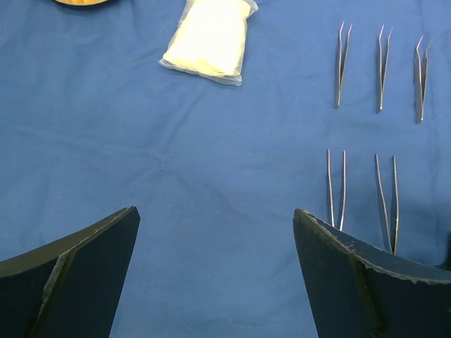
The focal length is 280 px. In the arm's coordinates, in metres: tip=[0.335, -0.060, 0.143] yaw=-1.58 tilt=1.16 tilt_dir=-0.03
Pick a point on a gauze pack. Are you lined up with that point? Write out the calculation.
Gauze pack: pixel (206, 48)
Spot straight below the gripper: (213, 236)
Gap right in the picture ≈ -0.012 m
Gap up in the picture ≈ 0.194 m
Picture right, in the arm's axes = (cos(yaw), sin(yaw)) = (cos(-1.58), sin(-1.58)) = (-0.009, -1.000)
Picture up, in the arm's axes = (-sin(yaw), cos(yaw)) = (1.000, -0.009)
Move = gap right · picture right + gap up · picture up = -0.012 · (-0.009, -1.000) + 0.194 · (1.000, -0.009) = (0.194, 0.010) m
New position = tip + move = (0.335, -0.060) + (0.194, 0.010) = (0.529, -0.050) m
Distance to move = √(0.194² + 0.010²) = 0.194 m
Lined up (within 0.02 m)? 0.194 ≥ 0.02, so no
